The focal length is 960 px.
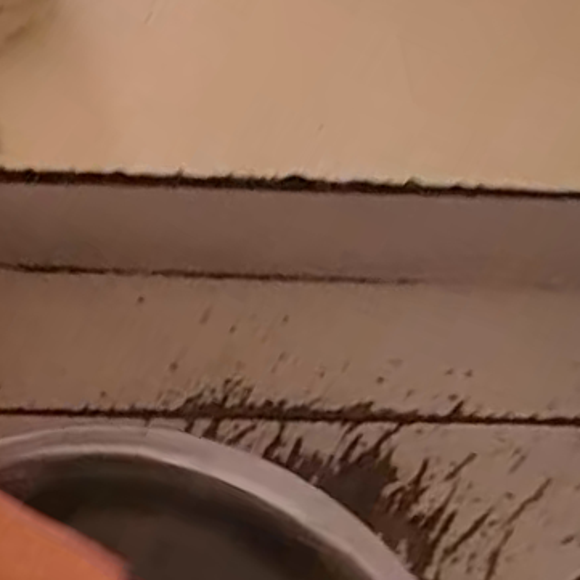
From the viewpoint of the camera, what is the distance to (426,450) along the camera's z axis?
0.568 m

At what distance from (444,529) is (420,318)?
118 millimetres

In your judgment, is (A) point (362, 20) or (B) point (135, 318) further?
(A) point (362, 20)

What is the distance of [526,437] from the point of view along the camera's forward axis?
57.9cm

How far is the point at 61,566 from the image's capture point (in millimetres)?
356

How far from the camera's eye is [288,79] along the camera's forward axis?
760 millimetres

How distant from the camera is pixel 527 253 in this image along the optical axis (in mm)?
537

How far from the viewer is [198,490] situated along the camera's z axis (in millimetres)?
468

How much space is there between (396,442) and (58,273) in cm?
22.0

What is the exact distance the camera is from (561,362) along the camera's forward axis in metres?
0.589

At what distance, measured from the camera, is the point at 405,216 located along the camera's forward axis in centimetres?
54.6

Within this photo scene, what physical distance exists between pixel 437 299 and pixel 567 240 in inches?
3.62

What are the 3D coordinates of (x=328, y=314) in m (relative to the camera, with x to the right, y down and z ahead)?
(0.022, 0.014, 0.580)

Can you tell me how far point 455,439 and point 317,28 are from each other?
32.5cm

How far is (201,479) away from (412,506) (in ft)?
0.484

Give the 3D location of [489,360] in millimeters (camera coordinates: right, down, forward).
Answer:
(115, 40, 584)

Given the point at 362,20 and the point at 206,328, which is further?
the point at 362,20

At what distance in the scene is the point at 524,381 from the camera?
22.99 inches

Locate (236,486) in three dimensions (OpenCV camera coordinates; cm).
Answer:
(-2.6, 9.2, 46.2)

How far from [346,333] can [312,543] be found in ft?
0.490

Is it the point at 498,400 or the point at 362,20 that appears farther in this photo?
the point at 362,20
